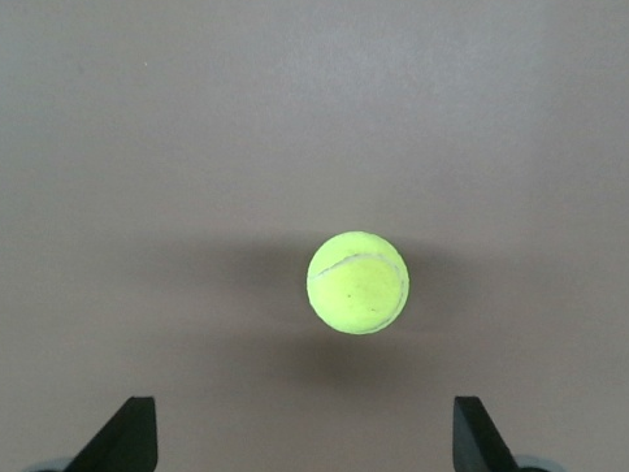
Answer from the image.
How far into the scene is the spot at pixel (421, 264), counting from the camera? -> approximately 35.3 cm
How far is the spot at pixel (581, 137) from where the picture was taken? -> approximately 33.0 cm
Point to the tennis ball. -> (356, 282)
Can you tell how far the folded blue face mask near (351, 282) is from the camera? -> I don't see a folded blue face mask.
